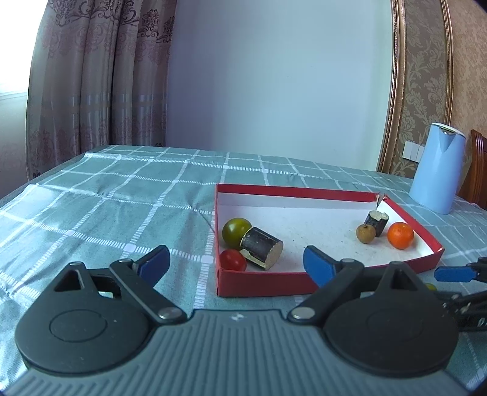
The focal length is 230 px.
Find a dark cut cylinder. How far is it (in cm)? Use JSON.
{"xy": [262, 248], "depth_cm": 21.1}
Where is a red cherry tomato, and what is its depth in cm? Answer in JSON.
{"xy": [233, 260], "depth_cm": 20.2}
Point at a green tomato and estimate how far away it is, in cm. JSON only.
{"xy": [236, 233], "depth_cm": 23.7}
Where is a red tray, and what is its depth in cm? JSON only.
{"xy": [265, 285], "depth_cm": 17.9}
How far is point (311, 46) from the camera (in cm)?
93.6
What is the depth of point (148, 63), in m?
0.994
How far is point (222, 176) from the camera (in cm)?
46.1
